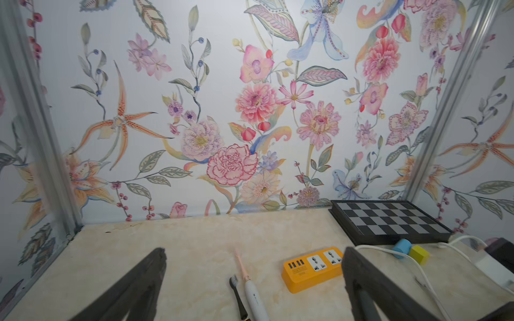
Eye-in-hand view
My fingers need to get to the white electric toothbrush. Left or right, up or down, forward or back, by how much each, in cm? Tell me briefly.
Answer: 0.8 cm left, 29.4 cm down and 14.6 cm forward to reach the white electric toothbrush.
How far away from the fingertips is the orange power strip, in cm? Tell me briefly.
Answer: 36.8 cm in a straight line.
